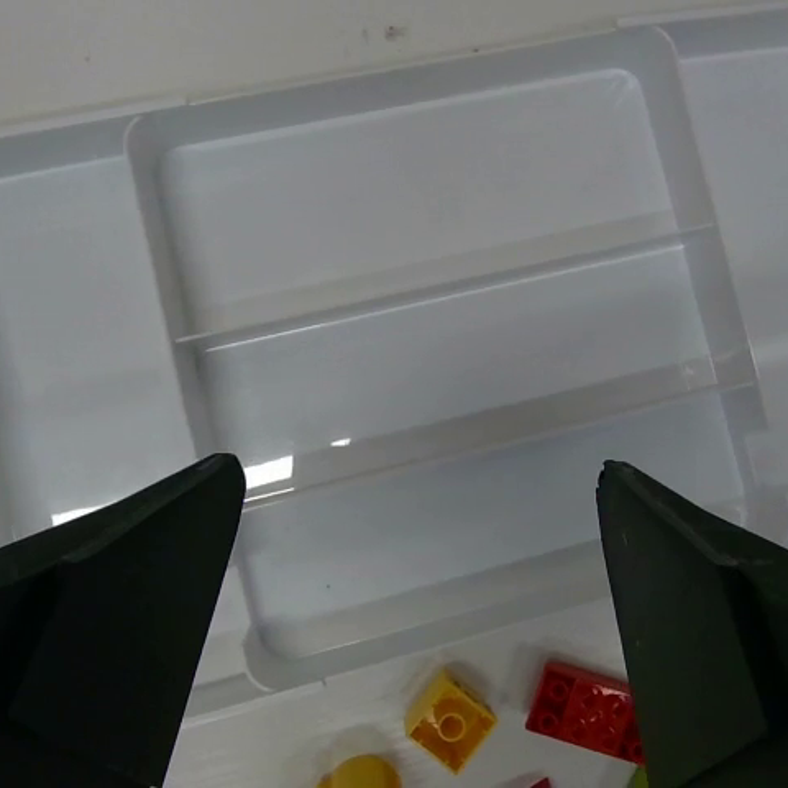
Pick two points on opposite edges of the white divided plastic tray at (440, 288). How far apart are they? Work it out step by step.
Actual size: about 28.0 cm
Opposite edges: (368, 75), (484, 630)
Size in the image = sqrt((484 - 368)^2 + (630 - 75)^2) = 567 px
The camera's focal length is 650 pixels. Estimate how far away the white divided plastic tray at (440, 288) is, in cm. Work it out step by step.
Distance from the camera = focal length * actual size / size in the image = 650 * 28.0 / 567 = 32.1 cm
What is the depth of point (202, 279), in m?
0.32
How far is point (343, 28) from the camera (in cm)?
33.4
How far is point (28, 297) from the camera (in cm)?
31.0
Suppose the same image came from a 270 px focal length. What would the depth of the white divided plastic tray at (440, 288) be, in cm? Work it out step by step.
Distance from the camera = focal length * actual size / size in the image = 270 * 28.0 / 567 = 13.3 cm
